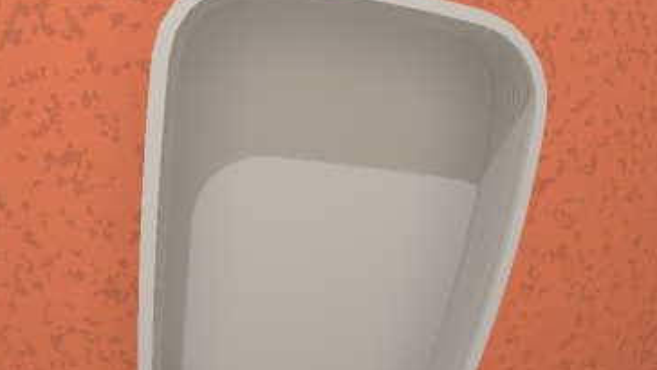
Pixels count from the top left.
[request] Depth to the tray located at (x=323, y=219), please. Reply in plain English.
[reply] The camera is 22.2 cm from the tray located at (x=323, y=219).
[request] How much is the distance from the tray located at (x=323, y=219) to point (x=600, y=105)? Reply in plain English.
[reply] About 17.7 cm apart.
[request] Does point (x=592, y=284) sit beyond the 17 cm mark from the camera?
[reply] yep
